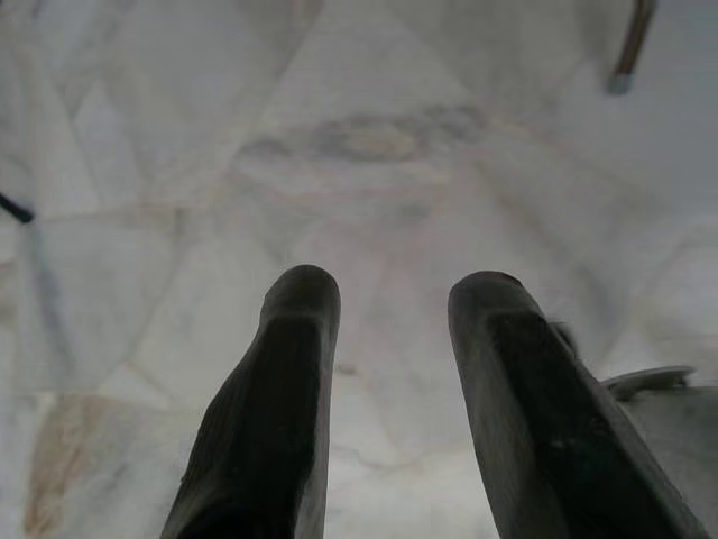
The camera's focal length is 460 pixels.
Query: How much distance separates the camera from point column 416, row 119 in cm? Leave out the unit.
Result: 61
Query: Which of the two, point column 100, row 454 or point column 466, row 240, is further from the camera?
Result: point column 100, row 454
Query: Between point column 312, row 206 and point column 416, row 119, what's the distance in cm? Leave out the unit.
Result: 18
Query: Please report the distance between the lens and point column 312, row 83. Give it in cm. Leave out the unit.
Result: 66
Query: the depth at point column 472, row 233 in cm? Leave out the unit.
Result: 59
